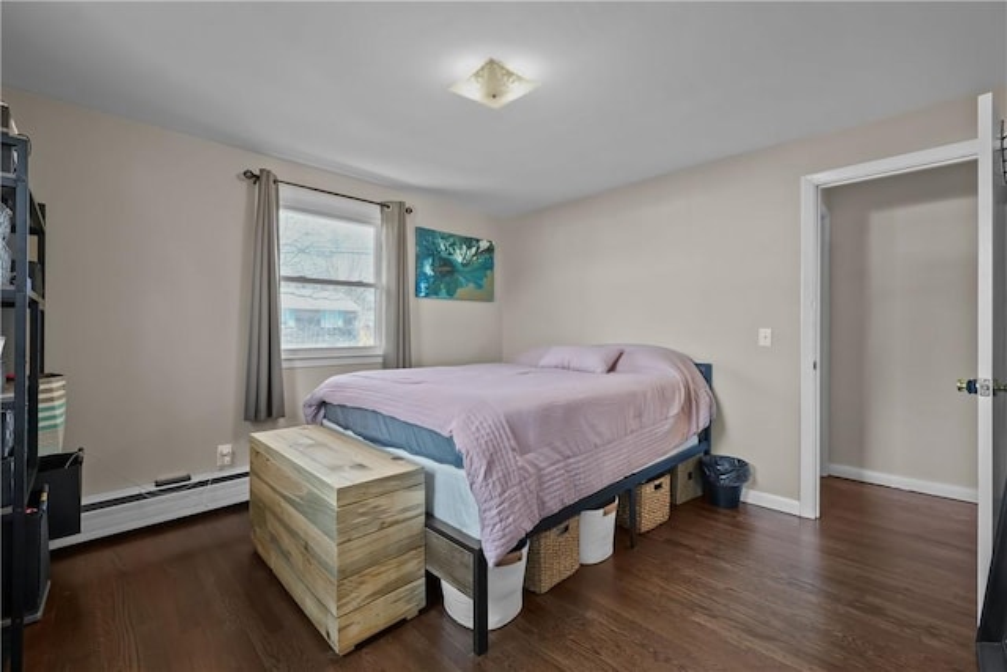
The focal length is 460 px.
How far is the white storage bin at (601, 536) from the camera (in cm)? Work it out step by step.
Edge pixels: (615, 499), (582, 565)
True span ≈ 35.0 cm
Span in the image = √((615 - 582)² + (565 - 499)²) = 74 px
Depth = focal length · true span / span in the image = 460 · 35.0 / 74 = 217.6 cm
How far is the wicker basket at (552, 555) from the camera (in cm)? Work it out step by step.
Edge pixels: (578, 516), (526, 590)
True span ≈ 38.1 cm
Span in the image = √((578 - 526)² + (590 - 516)²) = 90 px
Depth = focal length · true span / span in the image = 460 · 38.1 / 90 = 194.7 cm
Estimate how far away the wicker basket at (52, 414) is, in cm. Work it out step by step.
Edge pixels: (52, 373), (52, 454)
True span ≈ 34.7 cm
Span in the image = 454 - 373 = 81 px
Depth = focal length · true span / span in the image = 460 · 34.7 / 81 = 197.1 cm
